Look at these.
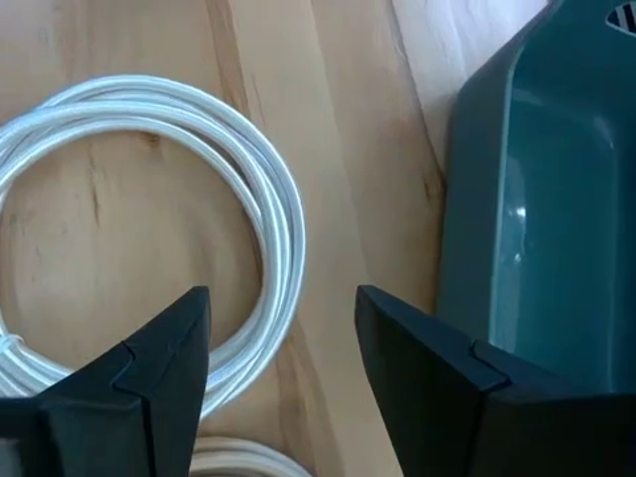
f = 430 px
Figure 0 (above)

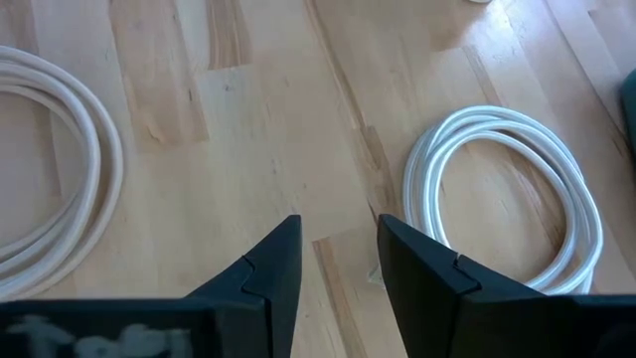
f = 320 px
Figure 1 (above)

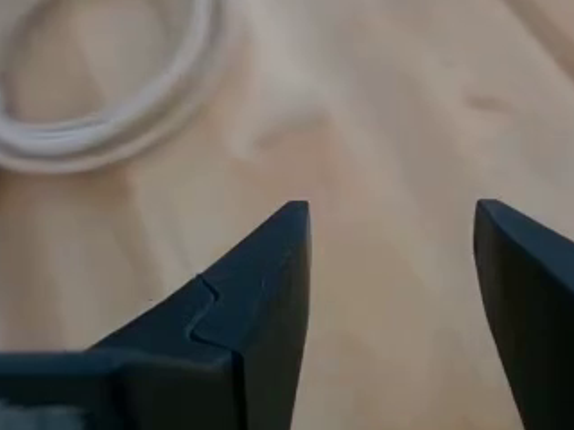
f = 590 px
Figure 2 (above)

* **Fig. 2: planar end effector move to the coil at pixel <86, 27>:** 14.9 cm left, 0.2 cm up
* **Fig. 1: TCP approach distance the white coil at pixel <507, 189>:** 12.1 cm
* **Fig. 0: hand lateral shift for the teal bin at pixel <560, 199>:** 16.7 cm right
